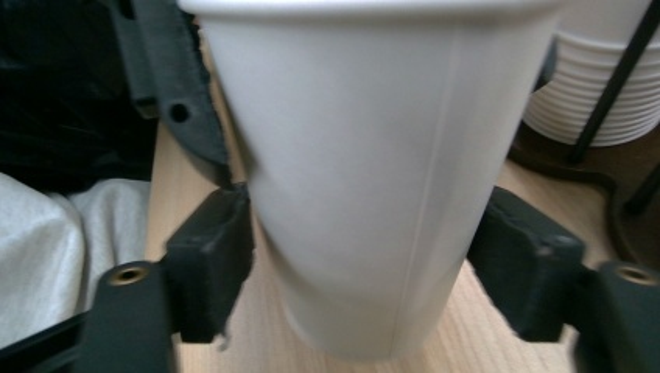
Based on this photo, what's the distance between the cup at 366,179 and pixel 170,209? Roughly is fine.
25 cm.
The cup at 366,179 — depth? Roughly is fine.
6 cm.
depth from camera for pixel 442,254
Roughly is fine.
7 cm.
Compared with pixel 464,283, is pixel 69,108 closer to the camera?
No.
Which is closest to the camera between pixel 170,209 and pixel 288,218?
Pixel 288,218.
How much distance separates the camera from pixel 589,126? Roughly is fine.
17 cm.
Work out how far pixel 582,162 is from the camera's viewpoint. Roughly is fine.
19 cm.
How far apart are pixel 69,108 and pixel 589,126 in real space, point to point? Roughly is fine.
36 cm.
